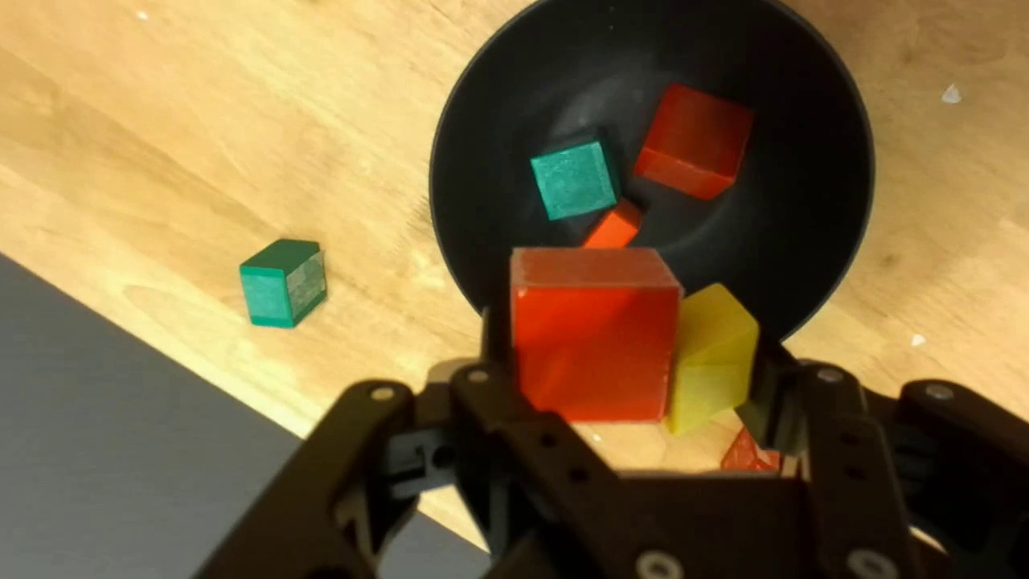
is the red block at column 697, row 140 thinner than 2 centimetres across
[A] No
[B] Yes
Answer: A
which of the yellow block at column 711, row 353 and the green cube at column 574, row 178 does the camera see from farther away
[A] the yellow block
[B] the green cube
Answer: B
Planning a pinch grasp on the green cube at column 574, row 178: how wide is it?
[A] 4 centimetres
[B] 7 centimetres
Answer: A
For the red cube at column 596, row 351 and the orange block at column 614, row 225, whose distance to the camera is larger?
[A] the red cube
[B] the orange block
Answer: B
